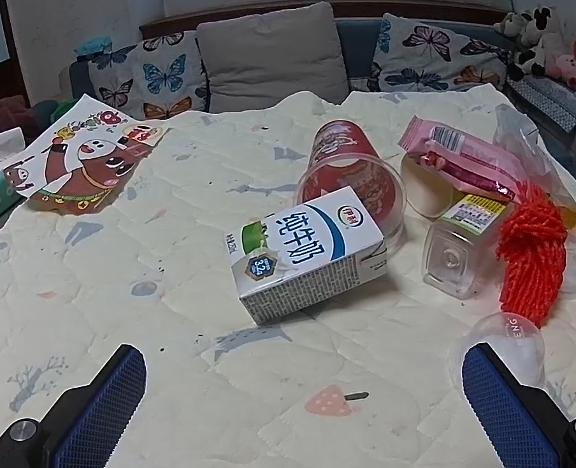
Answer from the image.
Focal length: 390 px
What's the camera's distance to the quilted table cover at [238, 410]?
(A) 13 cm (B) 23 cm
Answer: B
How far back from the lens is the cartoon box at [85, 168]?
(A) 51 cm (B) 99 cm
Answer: A
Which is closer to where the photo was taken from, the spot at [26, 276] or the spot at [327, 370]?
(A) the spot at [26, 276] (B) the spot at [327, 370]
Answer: B
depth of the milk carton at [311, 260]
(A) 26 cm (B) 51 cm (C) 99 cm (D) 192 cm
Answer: A
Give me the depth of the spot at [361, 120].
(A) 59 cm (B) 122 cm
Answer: A
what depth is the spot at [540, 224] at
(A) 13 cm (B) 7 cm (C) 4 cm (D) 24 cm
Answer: D
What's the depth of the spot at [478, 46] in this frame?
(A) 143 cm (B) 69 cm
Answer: A
